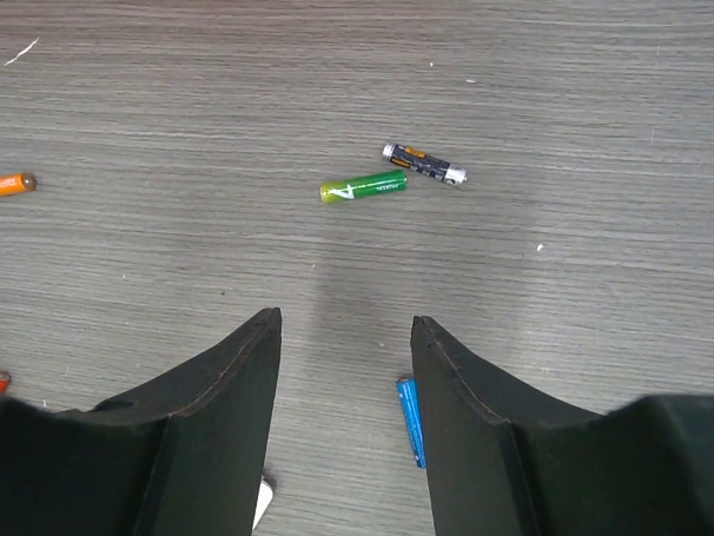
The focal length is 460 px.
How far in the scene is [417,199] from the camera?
0.768 feet

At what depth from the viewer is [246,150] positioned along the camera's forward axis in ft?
0.81

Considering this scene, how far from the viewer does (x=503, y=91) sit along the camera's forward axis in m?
0.23

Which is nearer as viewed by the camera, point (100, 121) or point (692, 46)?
point (692, 46)

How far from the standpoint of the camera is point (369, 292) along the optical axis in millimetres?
235

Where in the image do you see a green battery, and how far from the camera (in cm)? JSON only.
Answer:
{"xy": [362, 186], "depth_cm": 22.8}

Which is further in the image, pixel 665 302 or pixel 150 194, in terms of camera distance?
pixel 150 194

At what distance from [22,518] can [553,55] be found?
0.857 ft

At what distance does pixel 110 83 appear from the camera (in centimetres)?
25.6

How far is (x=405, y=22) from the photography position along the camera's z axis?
0.24 m

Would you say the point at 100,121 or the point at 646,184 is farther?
the point at 100,121

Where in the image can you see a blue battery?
[412,422]

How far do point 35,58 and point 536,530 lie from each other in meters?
0.33

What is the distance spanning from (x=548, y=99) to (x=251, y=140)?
0.502ft

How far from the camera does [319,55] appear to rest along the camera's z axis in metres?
0.24

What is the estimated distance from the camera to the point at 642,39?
0.736ft

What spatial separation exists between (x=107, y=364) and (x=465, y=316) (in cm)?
19.4

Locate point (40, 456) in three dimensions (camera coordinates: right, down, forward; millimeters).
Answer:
(-28, 17, 41)

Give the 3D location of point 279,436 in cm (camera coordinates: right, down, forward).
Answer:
(-4.0, 8.7, 23.8)
